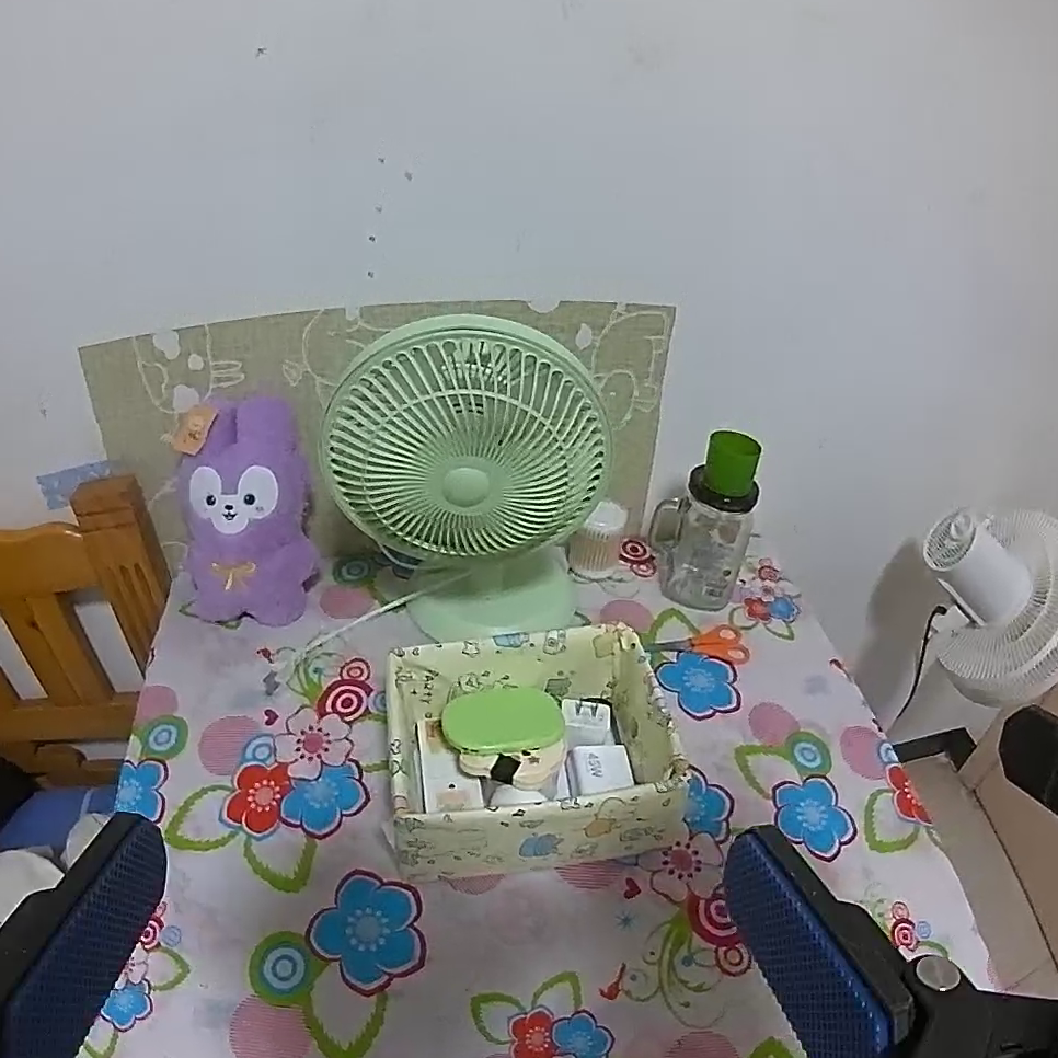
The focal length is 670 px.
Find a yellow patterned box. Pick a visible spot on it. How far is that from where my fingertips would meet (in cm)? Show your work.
Where the fingertips would meet: pixel (439, 802), depth ≈ 13.1 cm
Yellow patterned box: pixel (600, 659), depth ≈ 53.3 cm
Forward = object depth − fingertip depth = 53.3 − 13.1 = 40.2 cm
Right of the fingertips ≈ 13.0 cm
Down from the fingertips ≈ -0.8 cm
Straight-line distance = √(forward² + right² + down²) = √(40.2² + 13.0² + (-0.8)²) = 42.3 cm
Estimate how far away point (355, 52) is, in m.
0.401
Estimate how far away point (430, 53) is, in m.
0.409
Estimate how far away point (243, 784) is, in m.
0.536
